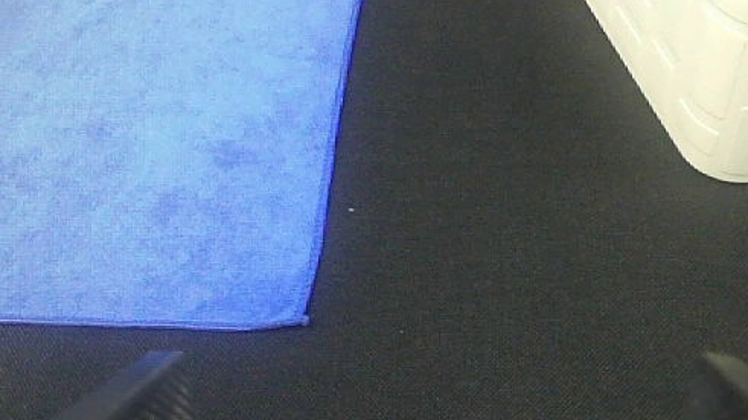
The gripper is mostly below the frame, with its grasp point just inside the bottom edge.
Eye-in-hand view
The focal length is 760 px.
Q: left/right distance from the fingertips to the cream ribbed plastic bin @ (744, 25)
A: 13.5 cm right.
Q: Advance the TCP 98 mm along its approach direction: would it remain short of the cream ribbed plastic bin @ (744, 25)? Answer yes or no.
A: Yes.
